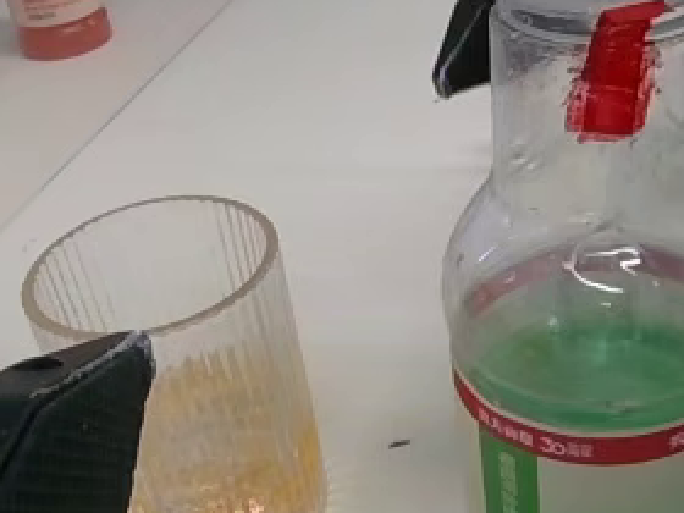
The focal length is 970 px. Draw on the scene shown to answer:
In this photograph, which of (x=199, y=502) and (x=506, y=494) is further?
(x=199, y=502)

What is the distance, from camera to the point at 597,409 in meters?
0.170

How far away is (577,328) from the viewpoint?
0.166m

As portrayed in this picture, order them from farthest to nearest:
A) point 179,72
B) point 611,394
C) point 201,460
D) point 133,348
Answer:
point 179,72 → point 201,460 → point 611,394 → point 133,348

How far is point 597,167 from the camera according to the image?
15.7 cm

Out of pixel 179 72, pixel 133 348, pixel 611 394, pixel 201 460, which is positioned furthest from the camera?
pixel 179 72

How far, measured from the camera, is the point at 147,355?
104 mm

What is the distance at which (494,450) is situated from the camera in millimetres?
186

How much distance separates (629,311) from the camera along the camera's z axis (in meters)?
0.164

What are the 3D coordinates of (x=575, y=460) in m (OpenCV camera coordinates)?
(0.043, 0.038, 0.176)

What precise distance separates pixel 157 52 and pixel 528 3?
0.526 metres

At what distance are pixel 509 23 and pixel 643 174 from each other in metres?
0.033

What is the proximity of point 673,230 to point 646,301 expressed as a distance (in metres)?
0.013

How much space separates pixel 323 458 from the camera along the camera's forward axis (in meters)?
0.312

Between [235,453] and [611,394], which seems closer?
[611,394]

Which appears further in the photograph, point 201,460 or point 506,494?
point 201,460

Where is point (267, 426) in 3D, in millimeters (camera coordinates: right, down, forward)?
(-19, 45, 254)

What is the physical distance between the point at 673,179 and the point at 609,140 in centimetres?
1.4

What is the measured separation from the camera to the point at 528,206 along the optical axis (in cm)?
16.6

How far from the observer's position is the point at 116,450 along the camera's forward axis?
3.57 inches

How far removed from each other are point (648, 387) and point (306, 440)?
0.125 m

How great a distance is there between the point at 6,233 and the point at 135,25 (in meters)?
0.267

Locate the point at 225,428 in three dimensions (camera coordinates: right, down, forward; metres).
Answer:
(-0.030, 0.044, 0.247)
